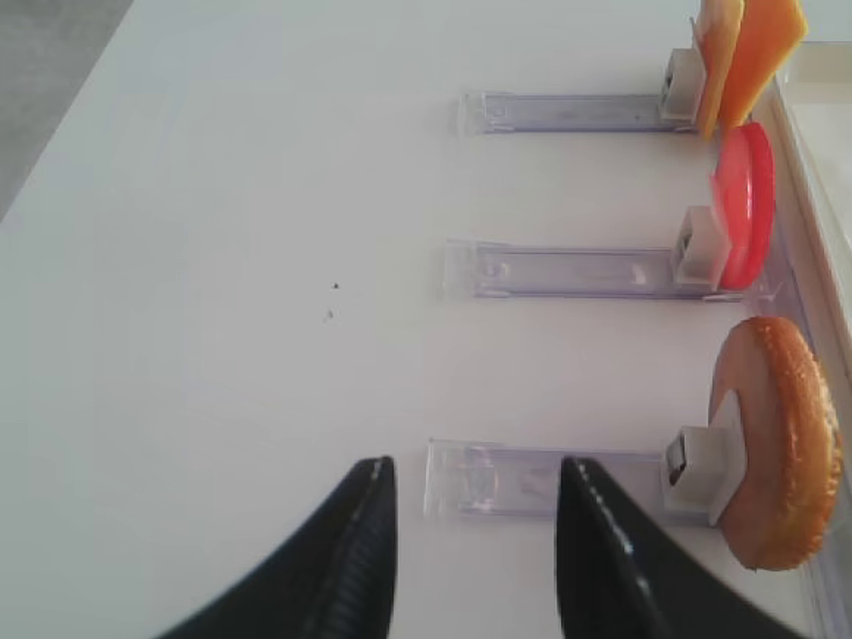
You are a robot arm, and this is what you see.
Check the distance from my fingertips to the glossy red tomato slice @ (746,204). Report lengths in millimetres. Just the number.

265

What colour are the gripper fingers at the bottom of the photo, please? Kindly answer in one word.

Black

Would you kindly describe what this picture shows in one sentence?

Two dark gripper fingers reach over a white surface with clear plastic rails, which have toy-food-like pieces attached to small white blocks at their right ends.

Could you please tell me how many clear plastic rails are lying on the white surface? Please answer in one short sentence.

There are three clear plastic rails.

